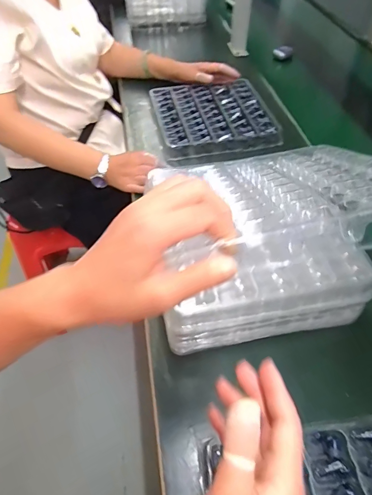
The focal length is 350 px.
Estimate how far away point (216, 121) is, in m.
0.78
